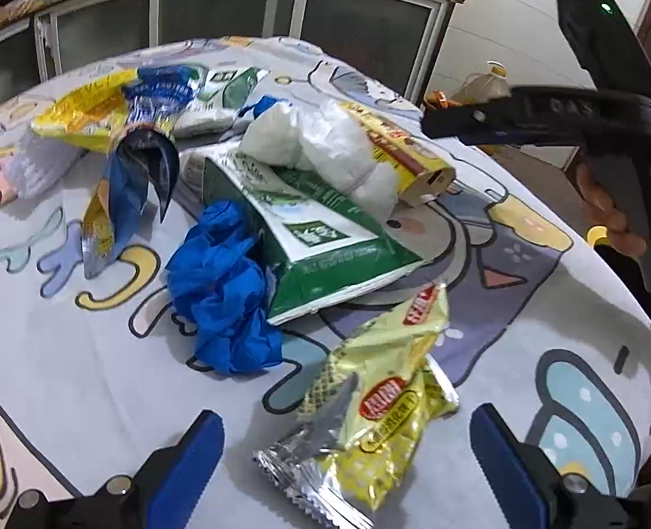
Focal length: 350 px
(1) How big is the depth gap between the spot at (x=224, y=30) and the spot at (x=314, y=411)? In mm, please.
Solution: 977 mm
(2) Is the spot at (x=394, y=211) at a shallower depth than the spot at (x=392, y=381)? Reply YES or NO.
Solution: NO
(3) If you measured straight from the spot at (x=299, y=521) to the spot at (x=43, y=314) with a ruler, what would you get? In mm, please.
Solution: 166 mm
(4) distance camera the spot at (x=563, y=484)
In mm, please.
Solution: 55 mm
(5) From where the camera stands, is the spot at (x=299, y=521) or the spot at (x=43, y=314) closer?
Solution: The spot at (x=299, y=521)
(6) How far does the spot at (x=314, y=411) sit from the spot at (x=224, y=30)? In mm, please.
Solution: 1413 mm
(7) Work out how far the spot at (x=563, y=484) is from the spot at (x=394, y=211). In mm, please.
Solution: 210 mm
